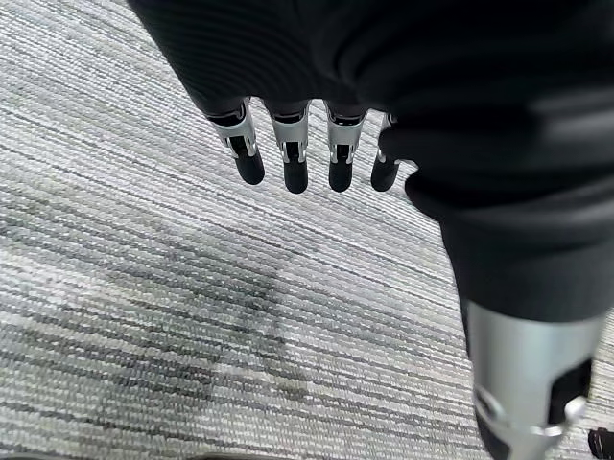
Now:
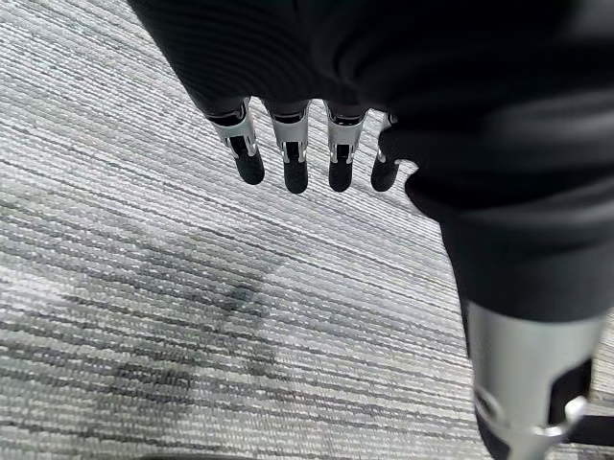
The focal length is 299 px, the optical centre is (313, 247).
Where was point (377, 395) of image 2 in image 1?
[383, 397]
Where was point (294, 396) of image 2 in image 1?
[304, 395]
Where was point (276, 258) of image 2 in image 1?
[285, 254]
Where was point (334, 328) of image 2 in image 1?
[342, 327]
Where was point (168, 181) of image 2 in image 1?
[179, 174]
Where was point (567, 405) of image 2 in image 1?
on the gripper
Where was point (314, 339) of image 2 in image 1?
[323, 338]
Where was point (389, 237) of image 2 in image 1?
[396, 236]
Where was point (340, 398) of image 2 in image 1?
[349, 399]
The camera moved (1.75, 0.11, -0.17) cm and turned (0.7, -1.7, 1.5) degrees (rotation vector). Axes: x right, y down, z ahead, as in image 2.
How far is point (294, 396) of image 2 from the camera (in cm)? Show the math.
In image 1: (304, 395)
Lens distortion: small
Corrected for the turn = (304, 395) rotated by (-0.7, 1.7, -1.5) degrees = (317, 400)
Shift in x = 317 - 294 = 23 px
Pixels from centre = 317 - 313 = 4 px
Depth = (focal length * move right - pixels from centre * move ahead) / shift = (299 * 1.75 - 4 * (-0.17)) / 23 = (523.25 - (-0.68)) / 23 = 523.93 / 23 = 22.8 cm
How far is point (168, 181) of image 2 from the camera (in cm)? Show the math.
In image 1: (179, 174)
Lens distortion: small
Corrected for the turn = (179, 174) rotated by (-0.7, 1.7, -1.5) degrees = (188, 182)
Shift in x = 188 - 168 = 20 px
Pixels from centre = 188 - 313 = -125 px
Depth = (focal length * move right - pixels from centre * move ahead) / shift = (299 * 1.75 - (-125) * (-0.17)) / 20 = (523.25 - 21.25) / 20 = 502 / 20 = 25.1 cm
